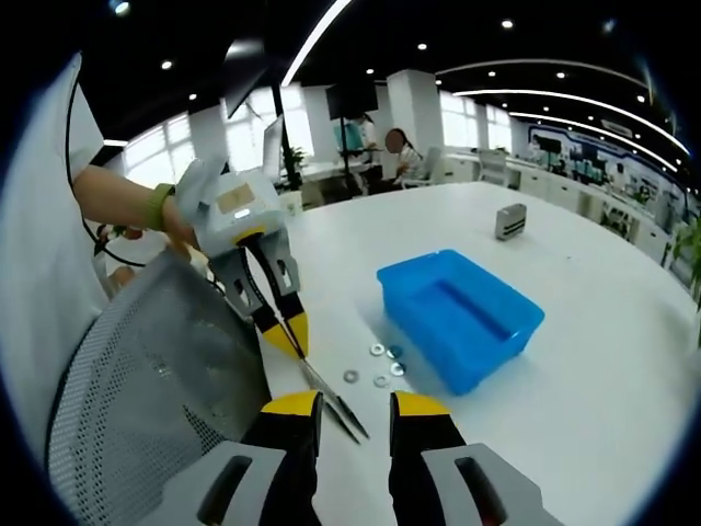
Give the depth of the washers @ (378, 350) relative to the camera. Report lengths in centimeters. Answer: 23.7 cm
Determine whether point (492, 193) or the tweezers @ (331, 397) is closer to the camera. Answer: the tweezers @ (331, 397)
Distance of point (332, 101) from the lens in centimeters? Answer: 156.4 cm
